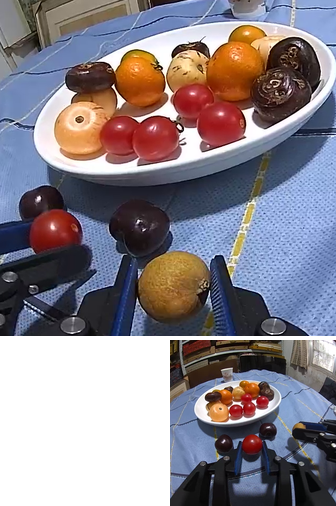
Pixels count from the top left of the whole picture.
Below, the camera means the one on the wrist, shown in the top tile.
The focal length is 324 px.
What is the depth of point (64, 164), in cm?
19.7
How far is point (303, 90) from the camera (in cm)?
19.1
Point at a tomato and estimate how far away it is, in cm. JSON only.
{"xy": [55, 229], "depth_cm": 16.6}
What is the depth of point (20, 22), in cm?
140.4
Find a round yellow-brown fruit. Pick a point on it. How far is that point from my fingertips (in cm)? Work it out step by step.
Where the fingertips would meet: pixel (176, 272), depth ≈ 12.9 cm
Round yellow-brown fruit: pixel (172, 290), depth ≈ 11.1 cm
Forward = object depth - fingertip depth = 11.1 - 12.9 = -1.8 cm
Right of the fingertips ≈ -0.2 cm
Down from the fingertips ≈ 0.2 cm
Distance = √(forward² + right² + down²) = √((-1.8)² + (-0.2)² + 0.2²) = 1.8 cm
